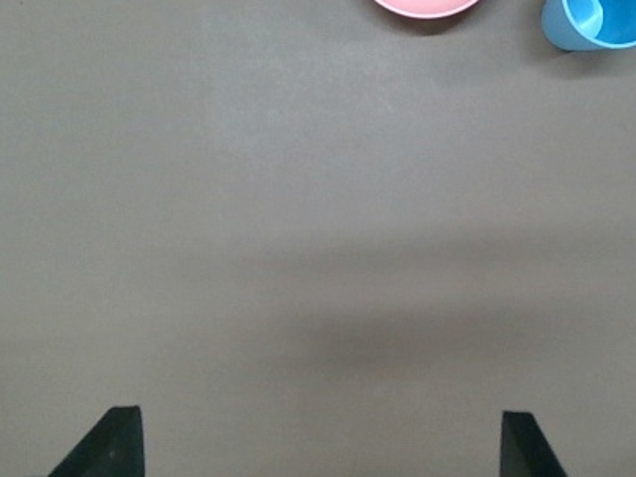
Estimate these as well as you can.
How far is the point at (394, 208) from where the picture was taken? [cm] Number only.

55.2

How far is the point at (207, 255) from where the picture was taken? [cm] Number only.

57.5

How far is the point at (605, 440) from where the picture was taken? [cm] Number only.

56.7

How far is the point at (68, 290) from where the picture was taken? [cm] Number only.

59.3

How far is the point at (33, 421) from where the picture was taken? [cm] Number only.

61.6

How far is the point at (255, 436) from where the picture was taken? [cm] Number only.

59.8

